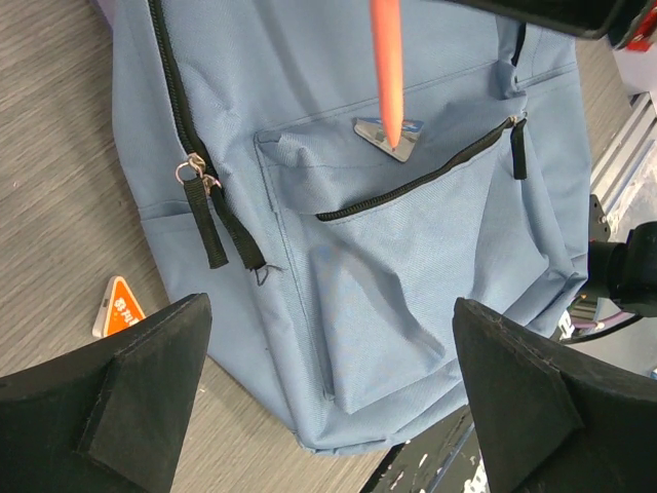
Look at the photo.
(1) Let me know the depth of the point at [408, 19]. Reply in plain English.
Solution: About 287mm.
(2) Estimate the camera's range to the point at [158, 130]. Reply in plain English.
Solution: I'd estimate 224mm.
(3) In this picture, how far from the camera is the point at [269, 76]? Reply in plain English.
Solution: Around 234mm.
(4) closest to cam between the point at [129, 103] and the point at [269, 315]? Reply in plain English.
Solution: The point at [129, 103] is the nearer one.
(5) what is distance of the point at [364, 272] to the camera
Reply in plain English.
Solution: Roughly 265mm from the viewpoint.
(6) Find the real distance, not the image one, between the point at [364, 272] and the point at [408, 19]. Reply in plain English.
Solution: It's about 168mm.
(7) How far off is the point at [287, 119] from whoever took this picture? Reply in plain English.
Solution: Around 251mm.
